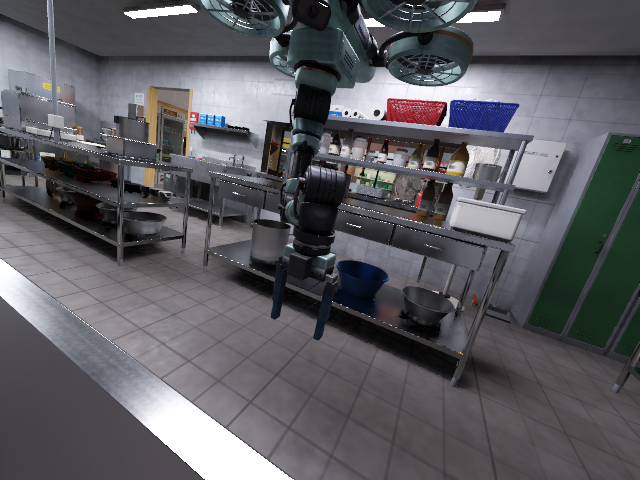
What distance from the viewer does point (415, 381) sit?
4.778 ft

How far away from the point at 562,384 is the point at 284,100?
419.7 centimetres

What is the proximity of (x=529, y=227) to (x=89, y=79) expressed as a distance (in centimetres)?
826.8

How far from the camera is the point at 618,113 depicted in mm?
2290

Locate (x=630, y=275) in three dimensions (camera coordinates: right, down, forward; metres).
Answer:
(2.539, 0.290, 2.074)

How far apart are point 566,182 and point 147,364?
11.950 ft

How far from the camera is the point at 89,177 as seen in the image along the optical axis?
103.17 inches

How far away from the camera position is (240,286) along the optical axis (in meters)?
2.139

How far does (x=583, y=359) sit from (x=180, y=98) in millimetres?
9371

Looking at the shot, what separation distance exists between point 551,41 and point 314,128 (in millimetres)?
2954

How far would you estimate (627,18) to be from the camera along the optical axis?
1851 millimetres

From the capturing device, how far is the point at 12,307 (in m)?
0.308

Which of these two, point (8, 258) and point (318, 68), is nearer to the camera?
point (318, 68)

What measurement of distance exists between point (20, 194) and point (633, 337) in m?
6.020

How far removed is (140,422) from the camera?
211mm

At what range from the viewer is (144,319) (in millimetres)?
1508

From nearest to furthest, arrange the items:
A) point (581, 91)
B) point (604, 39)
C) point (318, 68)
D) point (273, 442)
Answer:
point (318, 68) → point (273, 442) → point (604, 39) → point (581, 91)

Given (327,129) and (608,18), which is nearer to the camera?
(608,18)

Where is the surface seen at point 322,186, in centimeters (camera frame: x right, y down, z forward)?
(0.4, -7.9, 37.2)

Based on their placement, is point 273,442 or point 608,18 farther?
point 608,18

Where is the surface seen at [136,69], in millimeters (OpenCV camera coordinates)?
(-3600, -3345, 4975)

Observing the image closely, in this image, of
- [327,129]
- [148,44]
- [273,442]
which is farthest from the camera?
[148,44]

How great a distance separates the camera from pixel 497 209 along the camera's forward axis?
130.3cm
